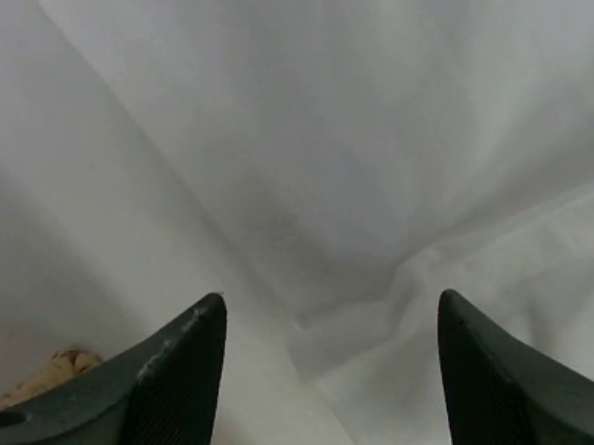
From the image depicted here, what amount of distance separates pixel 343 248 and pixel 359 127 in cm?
3.4

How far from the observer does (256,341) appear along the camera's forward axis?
0.18 meters

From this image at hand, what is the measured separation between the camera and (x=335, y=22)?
0.14 metres

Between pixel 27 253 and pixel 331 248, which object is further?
pixel 27 253

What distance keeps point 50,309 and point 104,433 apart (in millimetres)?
134

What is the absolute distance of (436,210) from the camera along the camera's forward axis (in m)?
0.15

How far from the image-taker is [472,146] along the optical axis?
0.14 m

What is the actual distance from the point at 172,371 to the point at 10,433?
0.04 metres

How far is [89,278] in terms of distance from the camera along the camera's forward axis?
18.9cm

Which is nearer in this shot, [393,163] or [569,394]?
[569,394]

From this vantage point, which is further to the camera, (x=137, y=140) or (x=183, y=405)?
(x=137, y=140)

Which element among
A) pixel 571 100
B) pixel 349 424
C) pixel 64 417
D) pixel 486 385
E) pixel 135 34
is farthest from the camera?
pixel 349 424

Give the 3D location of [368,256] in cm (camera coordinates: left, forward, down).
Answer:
(-1.9, 16.2, 0.9)

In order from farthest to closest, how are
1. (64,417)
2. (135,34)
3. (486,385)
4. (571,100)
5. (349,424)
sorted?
(349,424), (135,34), (571,100), (486,385), (64,417)

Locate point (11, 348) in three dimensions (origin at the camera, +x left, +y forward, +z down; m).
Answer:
(0.096, 0.208, 0.042)

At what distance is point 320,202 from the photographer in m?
0.16

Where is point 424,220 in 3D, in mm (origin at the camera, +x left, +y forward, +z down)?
(-33, 154, 0)

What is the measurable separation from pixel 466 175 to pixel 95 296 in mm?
118

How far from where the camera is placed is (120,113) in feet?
0.54

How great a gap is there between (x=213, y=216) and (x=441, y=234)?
62mm

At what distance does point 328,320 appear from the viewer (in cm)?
17.3

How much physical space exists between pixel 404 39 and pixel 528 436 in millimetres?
93

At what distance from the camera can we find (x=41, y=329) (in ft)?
0.66
